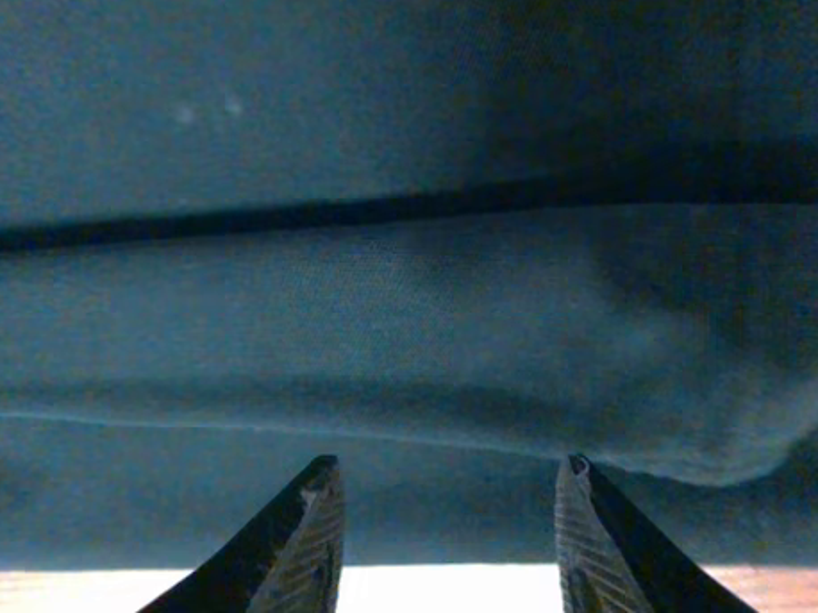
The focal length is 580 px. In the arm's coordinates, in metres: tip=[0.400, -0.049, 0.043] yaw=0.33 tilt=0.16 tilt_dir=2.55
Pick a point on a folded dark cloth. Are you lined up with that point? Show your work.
Folded dark cloth: at (384, 329)
Going straight down, the gripper lands at: (467, 374)
Gap right in the picture ~ -0.020 m
Gap up in the picture ~ 0.011 m
Picture right, in the arm's axes = (cos(yaw), sin(yaw)) = (cos(0.33), sin(0.33)) = (0.946, 0.324)
Picture up, in the arm's axes = (-sin(yaw), cos(yaw)) = (-0.324, 0.946)
Move = gap right * picture right + gap up * picture up = -0.020 * (0.946, 0.324) + 0.011 * (-0.324, 0.946) = (-0.022, 0.004) m
New position = tip + move = (0.400, -0.049) + (-0.022, 0.004) = (0.378, -0.045) m
Distance to move = sqrt((-0.022)**2 + 0.004**2) = 0.022 m
Lined up (within 0.02 m)? 0.022 >= 0.02, so no
